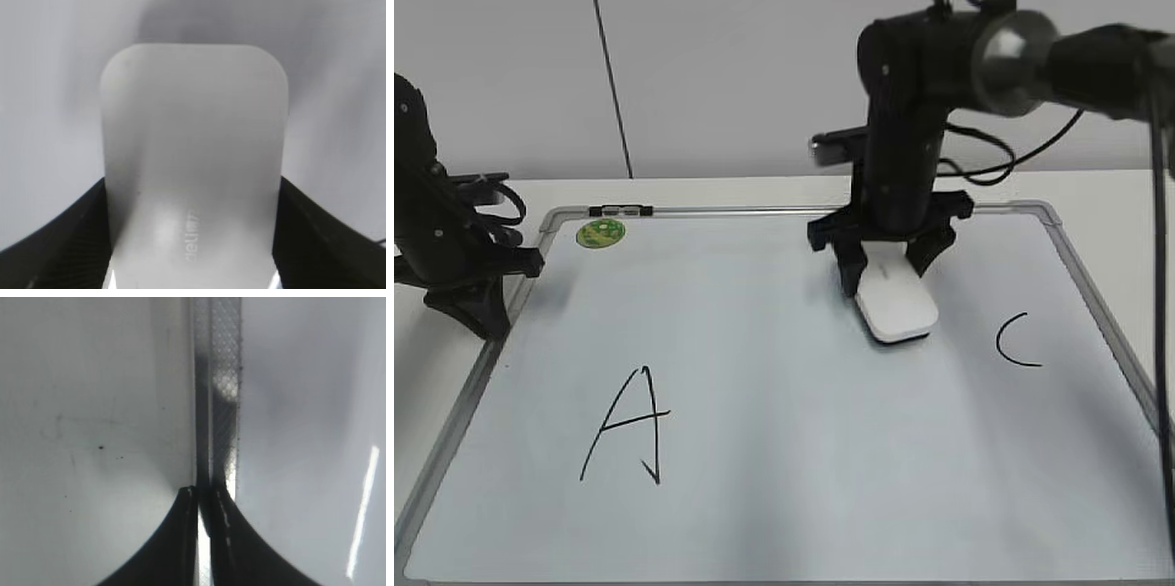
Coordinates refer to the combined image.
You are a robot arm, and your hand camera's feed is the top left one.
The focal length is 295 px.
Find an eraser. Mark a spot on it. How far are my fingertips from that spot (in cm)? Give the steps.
Where the fingertips would meet: at (191, 195), depth ≈ 12.1 cm
Eraser: at (193, 157), depth ≈ 9.7 cm
Forward = object depth - fingertip depth = 9.7 - 12.1 = -2.4 cm
Right of the fingertips ≈ 0.1 cm
Down from the fingertips ≈ -1.8 cm
Distance = sqrt(forward^2 + right^2 + down^2) = sqrt((-2.4)^2 + 0.1^2 + (-1.8)^2) = 3.0 cm
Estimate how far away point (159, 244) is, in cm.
10.6
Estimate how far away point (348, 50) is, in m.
0.161
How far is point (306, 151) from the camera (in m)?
0.180
